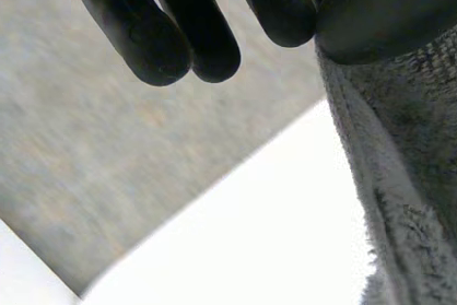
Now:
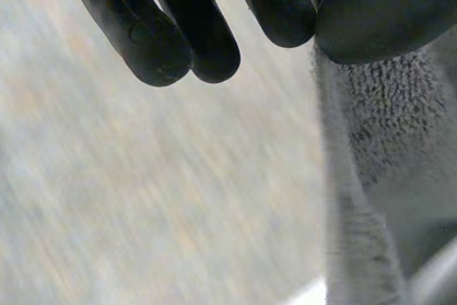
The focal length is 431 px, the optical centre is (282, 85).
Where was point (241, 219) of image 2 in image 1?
[193, 96]
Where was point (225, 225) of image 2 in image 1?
[181, 103]
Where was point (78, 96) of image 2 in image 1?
[32, 2]
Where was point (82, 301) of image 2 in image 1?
[68, 174]
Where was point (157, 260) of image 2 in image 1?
[126, 136]
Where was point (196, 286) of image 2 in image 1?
[162, 154]
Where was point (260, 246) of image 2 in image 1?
[213, 117]
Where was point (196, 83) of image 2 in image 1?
out of view
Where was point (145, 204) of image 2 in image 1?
[109, 91]
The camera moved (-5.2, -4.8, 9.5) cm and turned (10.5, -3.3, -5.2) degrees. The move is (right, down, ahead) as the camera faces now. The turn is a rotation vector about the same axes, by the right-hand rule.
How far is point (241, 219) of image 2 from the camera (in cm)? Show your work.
In image 1: (193, 96)
Lens distortion: small
Corrected for the turn = (193, 96) rotated by (-10.5, 3.3, 5.2) degrees = (213, 169)
Parallax in y = 169 - 219 = -50 px
Pixels from centre = 169 - 85 = 84 px
Depth = (focal length * move down - pixels from centre * move ahead) / parallax = (431 * (-4.8) - 84 * 9.5) / (-50) = (-2068.8 - 798) / (-50) = -2866.8 / (-50) = 57.3 cm
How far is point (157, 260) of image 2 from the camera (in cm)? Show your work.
In image 1: (126, 136)
Lens distortion: small
Corrected for the turn = (126, 136) rotated by (-10.5, 3.3, 5.2) degrees = (141, 203)
Parallax in y = 203 - 260 = -57 px
Pixels from centre = 203 - 85 = 118 px
Depth = (focal length * move down - pixels from centre * move ahead) / parallax = (431 * (-4.8) - 118 * 9.5) / (-57) = (-2068.8 - 1121) / (-57) = -3189.8 / (-57) = 56.0 cm
